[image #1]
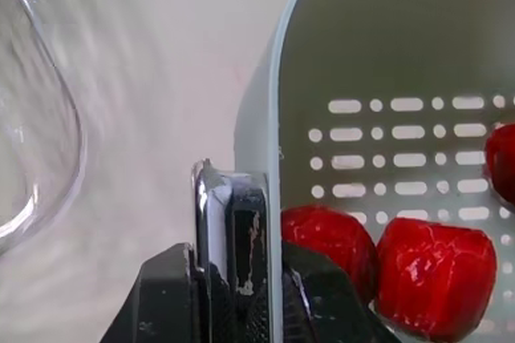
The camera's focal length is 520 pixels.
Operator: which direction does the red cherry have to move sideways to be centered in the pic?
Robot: left
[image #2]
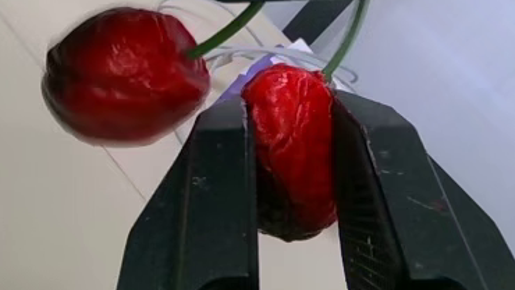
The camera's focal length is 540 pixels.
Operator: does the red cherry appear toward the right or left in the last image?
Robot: left
